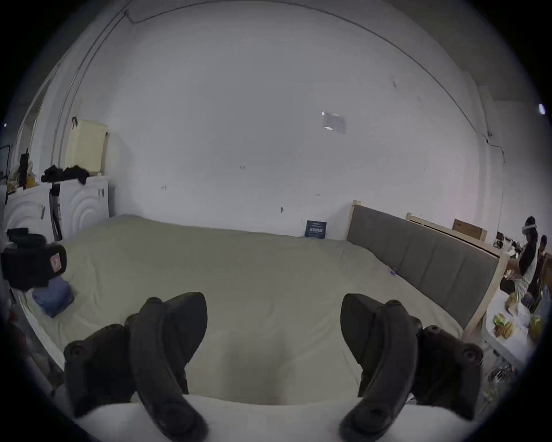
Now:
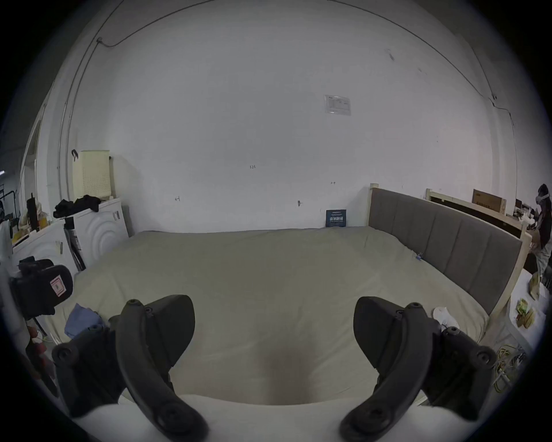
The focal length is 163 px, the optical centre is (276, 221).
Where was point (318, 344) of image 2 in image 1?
[288, 341]
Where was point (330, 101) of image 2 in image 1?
[327, 117]
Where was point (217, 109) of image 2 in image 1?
[219, 106]
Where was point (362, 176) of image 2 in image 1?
[346, 192]
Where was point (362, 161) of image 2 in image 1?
[348, 179]
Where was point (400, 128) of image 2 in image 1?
[389, 152]
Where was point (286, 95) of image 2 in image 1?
[287, 105]
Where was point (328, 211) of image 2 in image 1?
[308, 222]
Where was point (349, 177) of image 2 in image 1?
[334, 192]
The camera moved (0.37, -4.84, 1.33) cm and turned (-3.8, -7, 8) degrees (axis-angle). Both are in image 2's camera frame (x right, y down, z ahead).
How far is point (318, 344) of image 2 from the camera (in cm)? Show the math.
In image 1: (288, 341)
Lens distortion: too large to triangulate
Estimated depth: about 34.5 cm
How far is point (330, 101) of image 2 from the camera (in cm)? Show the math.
In image 1: (327, 117)
Lens distortion: too large to triangulate
Estimated depth: about 100.5 cm
